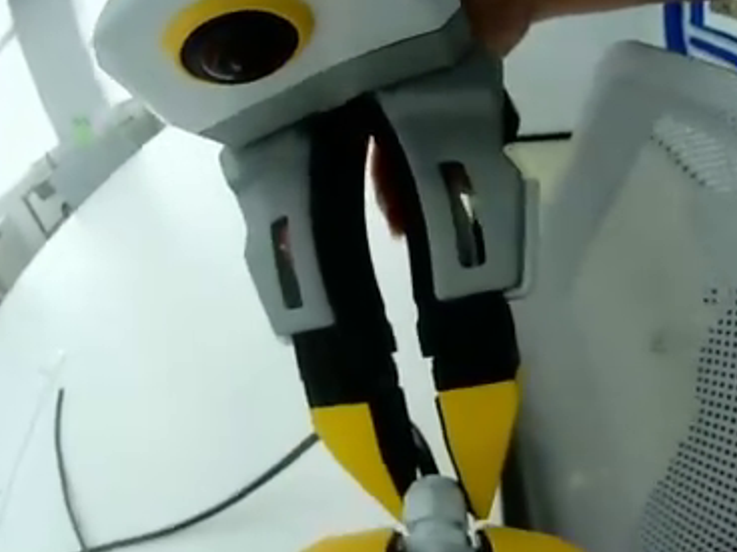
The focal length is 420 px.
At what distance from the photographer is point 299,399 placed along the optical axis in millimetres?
326

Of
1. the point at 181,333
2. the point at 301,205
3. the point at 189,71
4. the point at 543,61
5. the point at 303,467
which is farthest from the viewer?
the point at 543,61

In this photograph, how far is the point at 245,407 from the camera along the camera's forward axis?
1.100ft

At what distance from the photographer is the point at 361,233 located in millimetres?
131

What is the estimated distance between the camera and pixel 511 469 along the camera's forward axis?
24.7cm

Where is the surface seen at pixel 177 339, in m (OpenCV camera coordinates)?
(-0.215, 0.062, 0.435)

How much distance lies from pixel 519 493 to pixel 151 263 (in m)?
0.60

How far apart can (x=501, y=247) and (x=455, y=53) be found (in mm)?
49

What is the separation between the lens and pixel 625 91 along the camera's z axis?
0.638 feet

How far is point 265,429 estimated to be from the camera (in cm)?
31.2

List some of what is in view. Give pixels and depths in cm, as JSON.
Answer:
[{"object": "gland", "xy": [435, 529], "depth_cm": 9.8}]

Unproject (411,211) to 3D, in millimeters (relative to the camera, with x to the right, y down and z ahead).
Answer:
(11, -17, 110)

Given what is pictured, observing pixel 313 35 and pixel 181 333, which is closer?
pixel 313 35

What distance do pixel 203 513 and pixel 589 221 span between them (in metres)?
0.34

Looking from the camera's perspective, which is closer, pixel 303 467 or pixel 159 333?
pixel 303 467

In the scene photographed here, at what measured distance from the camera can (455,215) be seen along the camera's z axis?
10.0 centimetres

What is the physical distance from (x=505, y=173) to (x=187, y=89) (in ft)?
0.24

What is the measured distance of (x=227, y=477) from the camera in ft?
0.94
